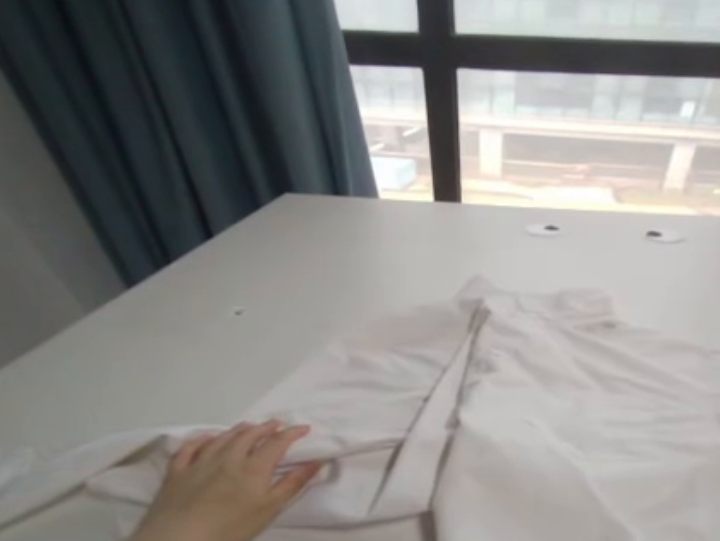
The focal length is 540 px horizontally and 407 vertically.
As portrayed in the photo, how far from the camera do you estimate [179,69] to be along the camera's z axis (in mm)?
1377

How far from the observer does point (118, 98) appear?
1416 millimetres

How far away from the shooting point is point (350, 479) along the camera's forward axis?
1.207ft

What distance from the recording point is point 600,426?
1.249ft

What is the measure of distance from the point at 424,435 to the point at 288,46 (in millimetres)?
1129

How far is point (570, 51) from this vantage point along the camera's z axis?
1302 mm

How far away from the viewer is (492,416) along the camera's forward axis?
38.9cm

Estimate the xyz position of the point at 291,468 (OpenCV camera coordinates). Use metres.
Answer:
(-0.056, 0.195, 0.396)

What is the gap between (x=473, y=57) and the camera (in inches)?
52.65

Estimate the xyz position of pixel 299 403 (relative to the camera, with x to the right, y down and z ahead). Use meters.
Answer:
(-0.057, 0.157, 0.489)

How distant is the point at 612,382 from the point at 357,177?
1061mm

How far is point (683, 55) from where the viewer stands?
120.3 cm

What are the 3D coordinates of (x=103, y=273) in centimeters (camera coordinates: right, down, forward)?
(-58.6, 4.2, 155.0)

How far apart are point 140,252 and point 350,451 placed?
4.192ft

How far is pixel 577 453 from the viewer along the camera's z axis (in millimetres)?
348
